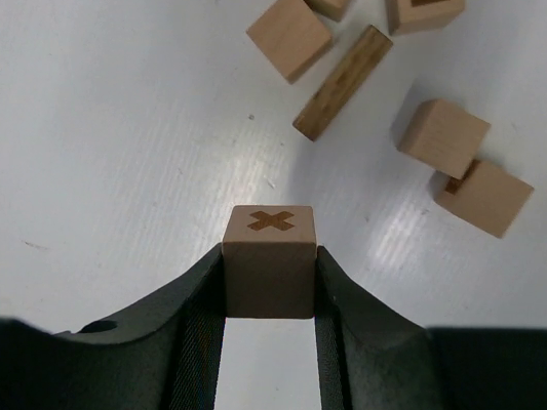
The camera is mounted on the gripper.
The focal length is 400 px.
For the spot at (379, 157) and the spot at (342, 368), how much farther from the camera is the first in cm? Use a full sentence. Along the optical axis, the spot at (379, 157) is offset behind the spot at (342, 368) by 15.5 centimeters.
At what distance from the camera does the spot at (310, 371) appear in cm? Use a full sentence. The z-distance from the camera to the spot at (310, 371) is 25.5 centimeters.
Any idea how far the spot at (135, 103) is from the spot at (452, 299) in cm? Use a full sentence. A string stretched from the spot at (135, 103) to the spot at (452, 299) would measure 21.9 centimeters.
